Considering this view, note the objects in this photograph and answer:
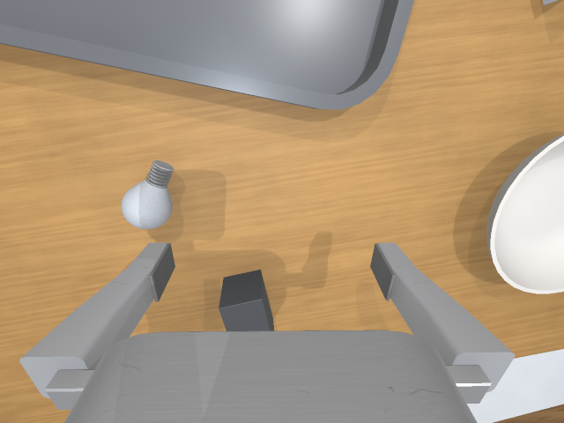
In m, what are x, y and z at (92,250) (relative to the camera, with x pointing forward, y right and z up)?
(0.190, -0.127, -0.026)

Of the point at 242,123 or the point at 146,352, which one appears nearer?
the point at 146,352

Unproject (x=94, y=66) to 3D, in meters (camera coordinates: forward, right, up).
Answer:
(0.152, -0.101, 0.078)

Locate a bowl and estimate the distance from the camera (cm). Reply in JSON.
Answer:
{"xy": [530, 222], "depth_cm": 21.3}

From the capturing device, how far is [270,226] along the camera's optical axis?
19.7 centimetres

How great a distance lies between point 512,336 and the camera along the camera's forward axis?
10.27 inches

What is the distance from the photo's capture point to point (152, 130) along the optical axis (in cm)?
16.7

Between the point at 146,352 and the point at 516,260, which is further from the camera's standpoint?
the point at 516,260

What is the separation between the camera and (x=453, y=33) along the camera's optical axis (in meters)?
0.164

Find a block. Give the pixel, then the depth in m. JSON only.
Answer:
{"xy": [245, 303], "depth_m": 0.176}

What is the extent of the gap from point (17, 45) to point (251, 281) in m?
0.172

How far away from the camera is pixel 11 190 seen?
0.171 meters

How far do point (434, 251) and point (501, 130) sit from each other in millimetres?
94

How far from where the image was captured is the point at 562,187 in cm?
20.4

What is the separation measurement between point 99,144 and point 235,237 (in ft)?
0.327

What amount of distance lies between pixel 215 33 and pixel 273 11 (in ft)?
0.108

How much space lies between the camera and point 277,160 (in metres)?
0.181

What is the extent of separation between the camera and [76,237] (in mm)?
185

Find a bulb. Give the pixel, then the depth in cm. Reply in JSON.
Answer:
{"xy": [150, 198], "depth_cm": 15.7}

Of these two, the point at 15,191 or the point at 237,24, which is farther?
the point at 15,191
